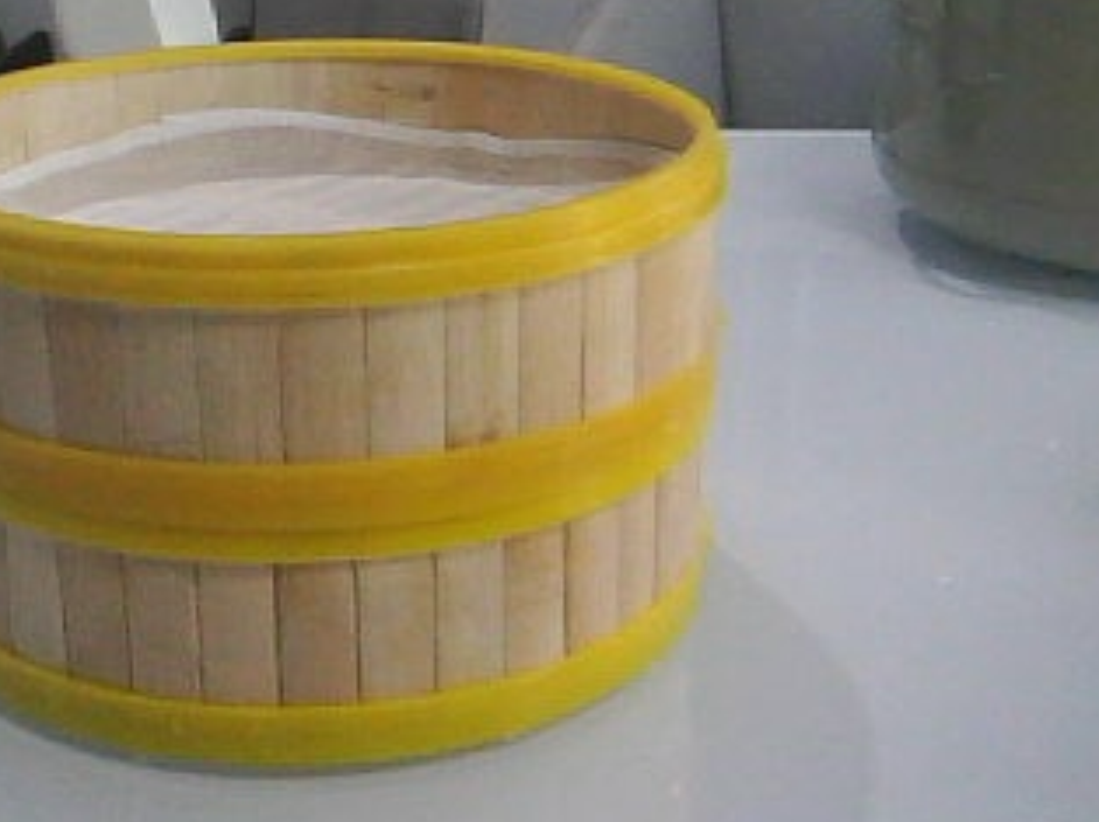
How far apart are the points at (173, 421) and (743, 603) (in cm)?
18.3
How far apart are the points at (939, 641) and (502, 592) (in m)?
0.135
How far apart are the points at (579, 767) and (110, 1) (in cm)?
44.6
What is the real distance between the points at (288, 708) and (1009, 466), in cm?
28.2
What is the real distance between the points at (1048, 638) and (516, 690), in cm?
15.7
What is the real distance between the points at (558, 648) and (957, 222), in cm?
38.3
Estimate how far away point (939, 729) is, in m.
0.422
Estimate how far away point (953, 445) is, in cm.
57.1
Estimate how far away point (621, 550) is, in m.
0.418
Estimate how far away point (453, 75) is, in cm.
54.6
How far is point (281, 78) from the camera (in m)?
0.553
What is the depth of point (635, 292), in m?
0.395
